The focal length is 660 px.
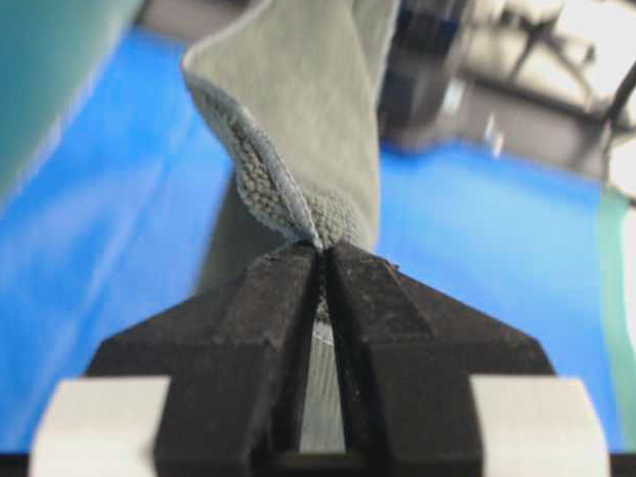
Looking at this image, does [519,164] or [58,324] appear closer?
[58,324]

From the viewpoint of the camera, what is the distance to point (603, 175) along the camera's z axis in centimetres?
91.0

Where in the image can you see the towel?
(297, 122)

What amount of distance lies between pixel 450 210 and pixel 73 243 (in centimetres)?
43.9

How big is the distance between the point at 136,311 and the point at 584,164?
2.092 ft

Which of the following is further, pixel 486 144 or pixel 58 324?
pixel 486 144

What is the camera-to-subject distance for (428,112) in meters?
0.893

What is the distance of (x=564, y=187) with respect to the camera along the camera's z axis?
0.877m

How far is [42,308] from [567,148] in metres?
0.716

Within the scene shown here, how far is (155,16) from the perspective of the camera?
89.3 cm

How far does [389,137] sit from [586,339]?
347 millimetres

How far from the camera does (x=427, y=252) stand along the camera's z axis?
763 mm

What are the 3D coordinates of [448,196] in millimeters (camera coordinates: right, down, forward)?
(163, -52, 825)

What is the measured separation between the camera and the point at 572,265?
0.792m

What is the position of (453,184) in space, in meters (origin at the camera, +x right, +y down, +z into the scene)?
(0.173, -0.069, 0.840)

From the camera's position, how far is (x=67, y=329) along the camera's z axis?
62.5 cm

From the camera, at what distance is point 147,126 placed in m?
0.776
